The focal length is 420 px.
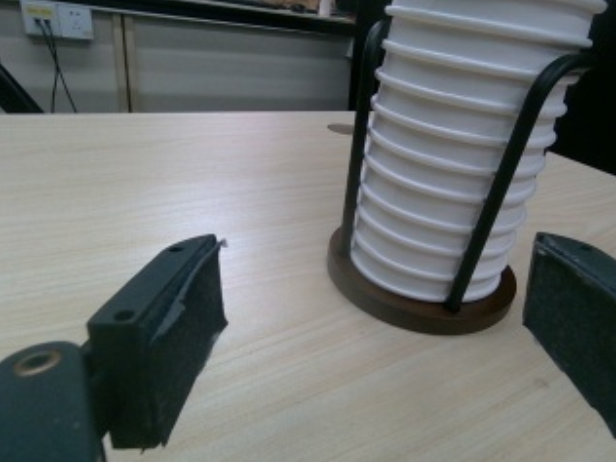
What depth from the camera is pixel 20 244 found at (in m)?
0.227

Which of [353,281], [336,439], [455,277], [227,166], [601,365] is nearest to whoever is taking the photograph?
[601,365]

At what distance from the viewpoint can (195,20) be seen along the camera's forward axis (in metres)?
1.414

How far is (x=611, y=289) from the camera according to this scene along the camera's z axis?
0.071 metres

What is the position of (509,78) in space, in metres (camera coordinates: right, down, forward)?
(0.075, -0.057, 0.152)

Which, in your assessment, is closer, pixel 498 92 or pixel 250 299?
pixel 498 92

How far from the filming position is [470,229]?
0.179 metres

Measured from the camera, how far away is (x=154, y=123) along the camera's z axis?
17.34 inches

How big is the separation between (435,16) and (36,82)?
4.883 feet

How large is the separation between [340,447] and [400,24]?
16.4 centimetres

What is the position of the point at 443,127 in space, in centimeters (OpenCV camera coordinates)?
(5.4, -4.1, 16.6)

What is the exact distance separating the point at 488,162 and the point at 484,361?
8.9 cm

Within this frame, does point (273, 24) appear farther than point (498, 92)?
Yes

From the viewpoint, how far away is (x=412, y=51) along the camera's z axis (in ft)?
0.536

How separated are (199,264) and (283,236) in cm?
18.1

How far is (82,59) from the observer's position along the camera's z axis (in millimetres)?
1337

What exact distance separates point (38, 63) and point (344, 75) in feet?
3.597

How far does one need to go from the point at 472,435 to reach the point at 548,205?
0.915ft

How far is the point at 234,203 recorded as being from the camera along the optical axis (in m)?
0.299

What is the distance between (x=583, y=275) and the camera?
0.254 ft

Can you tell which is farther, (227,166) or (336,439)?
(227,166)

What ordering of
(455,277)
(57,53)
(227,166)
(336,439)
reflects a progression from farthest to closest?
(57,53) > (227,166) > (455,277) > (336,439)

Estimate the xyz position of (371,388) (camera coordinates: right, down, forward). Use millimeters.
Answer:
(25, 63, 166)
